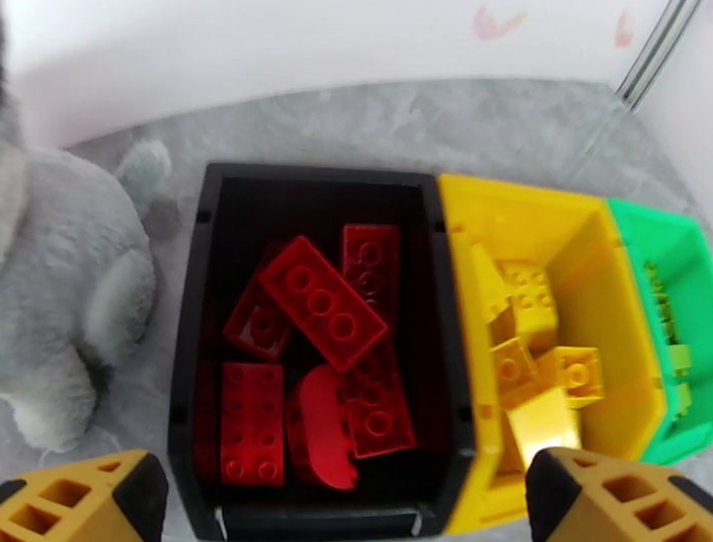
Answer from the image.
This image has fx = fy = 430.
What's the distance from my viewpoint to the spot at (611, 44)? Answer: 410 millimeters, roughly.
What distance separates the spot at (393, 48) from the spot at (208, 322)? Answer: Straight line: 294 millimeters.
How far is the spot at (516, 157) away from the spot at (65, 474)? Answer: Close to 383 millimeters.
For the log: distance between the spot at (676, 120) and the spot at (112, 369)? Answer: Around 701 millimeters.
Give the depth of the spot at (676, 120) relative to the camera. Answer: Close to 440 millimeters.
